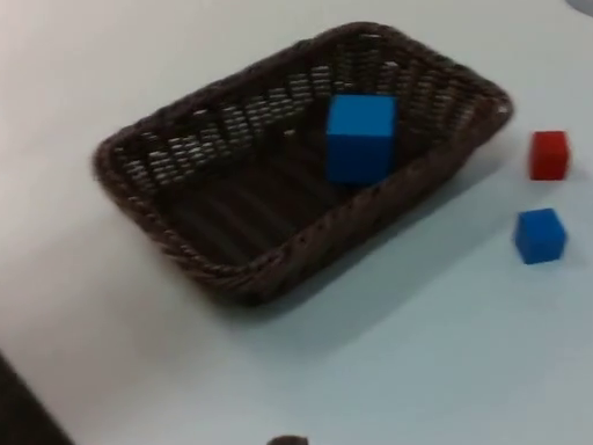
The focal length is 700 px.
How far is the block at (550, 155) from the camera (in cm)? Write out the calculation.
Physical span ≈ 4.0 cm
Edge pixels: (550, 131), (550, 180)
Span in pixels = 180 − 131 = 49 px
Depth = focal length × physical span ÷ span in pixels = 700 × 4.0 ÷ 49 = 57.1 cm
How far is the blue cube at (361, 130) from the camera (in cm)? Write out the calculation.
Physical span ≈ 6.9 cm
Edge pixels: (361, 95), (361, 183)
Span in pixels = 183 − 95 = 88 px
Depth = focal length × physical span ÷ span in pixels = 700 × 6.9 ÷ 88 = 54.9 cm
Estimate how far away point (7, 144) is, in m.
0.643
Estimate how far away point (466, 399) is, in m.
0.451
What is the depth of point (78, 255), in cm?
54.6
